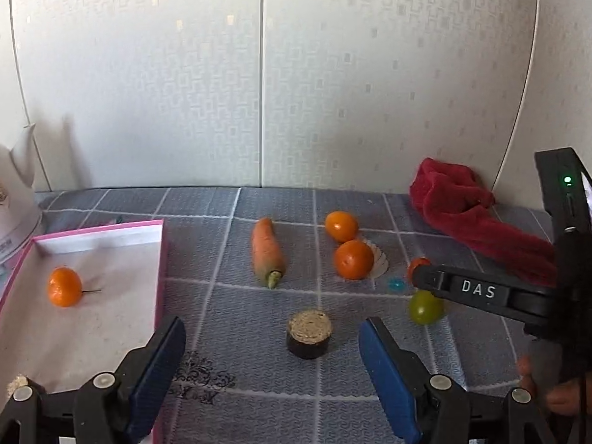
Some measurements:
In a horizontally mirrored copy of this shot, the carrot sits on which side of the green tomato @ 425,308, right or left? Right
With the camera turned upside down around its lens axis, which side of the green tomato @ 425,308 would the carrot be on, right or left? Right
